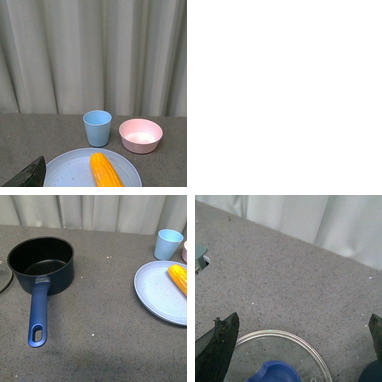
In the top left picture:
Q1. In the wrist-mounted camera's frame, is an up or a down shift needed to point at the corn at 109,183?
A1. Down.

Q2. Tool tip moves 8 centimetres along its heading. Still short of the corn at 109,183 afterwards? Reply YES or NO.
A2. YES.

